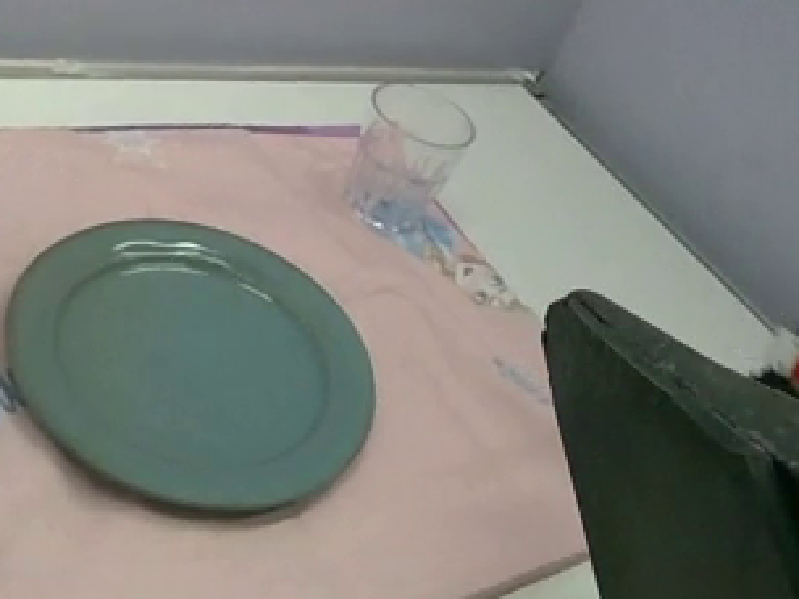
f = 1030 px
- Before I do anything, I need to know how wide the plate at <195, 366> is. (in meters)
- 0.220 m
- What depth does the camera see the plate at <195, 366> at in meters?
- 0.604 m
